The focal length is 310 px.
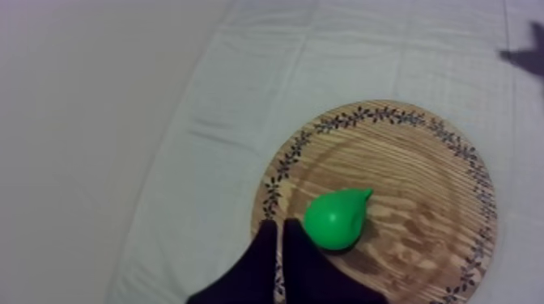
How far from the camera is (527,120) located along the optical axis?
328 millimetres

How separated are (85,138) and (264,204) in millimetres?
339

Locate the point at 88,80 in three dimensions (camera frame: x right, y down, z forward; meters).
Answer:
(-0.328, -0.134, 0.481)

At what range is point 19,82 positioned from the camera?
0.384 meters

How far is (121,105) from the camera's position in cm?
53.9

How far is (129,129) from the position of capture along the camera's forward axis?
0.559m

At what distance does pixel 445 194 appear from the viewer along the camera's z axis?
0.354 metres

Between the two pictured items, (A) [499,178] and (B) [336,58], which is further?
(B) [336,58]

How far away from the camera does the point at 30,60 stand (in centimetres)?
39.5

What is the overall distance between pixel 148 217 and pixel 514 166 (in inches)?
24.41

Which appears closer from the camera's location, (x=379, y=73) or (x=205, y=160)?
(x=379, y=73)

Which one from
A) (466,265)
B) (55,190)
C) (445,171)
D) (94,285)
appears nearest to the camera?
(466,265)

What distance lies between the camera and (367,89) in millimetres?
460

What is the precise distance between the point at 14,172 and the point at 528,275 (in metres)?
0.764

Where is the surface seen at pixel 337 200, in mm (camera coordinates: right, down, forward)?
(80, 55, 370)

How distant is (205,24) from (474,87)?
1.817ft

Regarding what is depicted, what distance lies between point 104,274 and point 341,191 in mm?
484

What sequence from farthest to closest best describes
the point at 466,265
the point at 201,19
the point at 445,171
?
the point at 201,19, the point at 445,171, the point at 466,265

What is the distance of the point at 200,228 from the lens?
20.24 inches

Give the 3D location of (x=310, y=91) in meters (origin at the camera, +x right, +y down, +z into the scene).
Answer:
(0.064, -0.104, 0.507)

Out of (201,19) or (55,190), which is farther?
(201,19)

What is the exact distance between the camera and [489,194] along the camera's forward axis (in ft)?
1.065

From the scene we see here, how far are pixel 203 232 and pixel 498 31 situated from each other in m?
0.598
